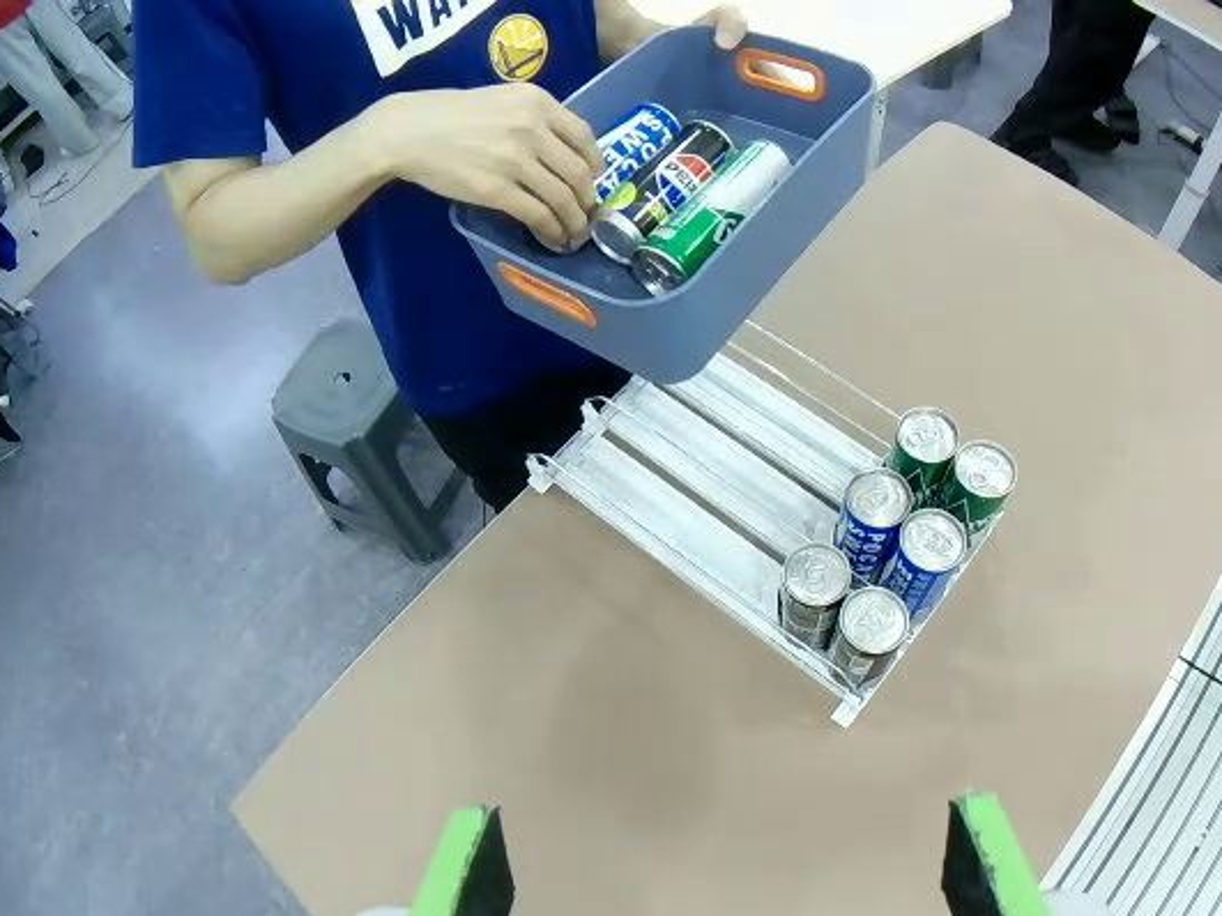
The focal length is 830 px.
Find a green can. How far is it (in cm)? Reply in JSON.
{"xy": [983, 472], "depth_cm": 62.6}
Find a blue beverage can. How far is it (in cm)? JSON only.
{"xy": [933, 535], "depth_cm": 60.6}
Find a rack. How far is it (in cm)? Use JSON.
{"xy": [716, 470], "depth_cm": 78.6}
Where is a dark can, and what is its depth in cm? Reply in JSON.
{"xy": [682, 171], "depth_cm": 53.0}
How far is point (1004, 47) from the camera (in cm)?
255.4
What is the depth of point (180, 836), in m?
1.463
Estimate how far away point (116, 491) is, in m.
1.817
